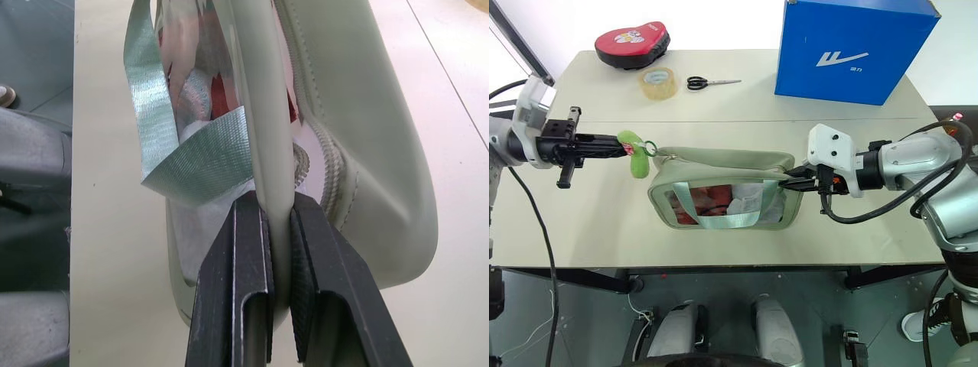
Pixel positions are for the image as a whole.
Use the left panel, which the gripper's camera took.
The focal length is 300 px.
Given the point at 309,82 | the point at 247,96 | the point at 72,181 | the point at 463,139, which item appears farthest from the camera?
the point at 463,139

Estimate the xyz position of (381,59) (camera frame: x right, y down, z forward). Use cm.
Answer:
(5.3, -4.7, 11.4)

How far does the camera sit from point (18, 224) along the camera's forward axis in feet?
2.656

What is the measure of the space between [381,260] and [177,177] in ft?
0.251

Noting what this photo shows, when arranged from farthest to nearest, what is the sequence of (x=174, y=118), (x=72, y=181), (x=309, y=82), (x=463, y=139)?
(x=463, y=139) → (x=72, y=181) → (x=174, y=118) → (x=309, y=82)

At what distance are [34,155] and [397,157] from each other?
440mm

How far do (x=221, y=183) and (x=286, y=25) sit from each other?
0.235 feet

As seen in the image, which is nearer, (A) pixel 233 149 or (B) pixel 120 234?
(A) pixel 233 149

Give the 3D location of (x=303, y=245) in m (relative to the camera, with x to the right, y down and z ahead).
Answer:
(0.013, 0.014, 0.066)

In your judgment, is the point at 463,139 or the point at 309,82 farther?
the point at 463,139

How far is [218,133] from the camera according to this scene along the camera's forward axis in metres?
0.094

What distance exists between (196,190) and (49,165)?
38.7 cm

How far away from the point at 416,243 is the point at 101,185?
0.654ft

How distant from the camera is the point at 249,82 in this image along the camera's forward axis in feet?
0.258

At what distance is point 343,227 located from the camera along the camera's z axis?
0.094m

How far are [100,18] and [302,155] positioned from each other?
0.277m

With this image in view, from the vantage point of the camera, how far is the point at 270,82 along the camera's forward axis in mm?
78

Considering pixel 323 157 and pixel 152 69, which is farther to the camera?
pixel 152 69

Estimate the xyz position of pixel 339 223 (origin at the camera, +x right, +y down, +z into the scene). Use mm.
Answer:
(30, 12, 93)

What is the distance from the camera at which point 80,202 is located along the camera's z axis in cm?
21.0

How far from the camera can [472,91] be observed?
32.8 centimetres

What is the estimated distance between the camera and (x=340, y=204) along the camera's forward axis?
92mm

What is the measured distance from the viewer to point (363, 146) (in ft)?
0.336
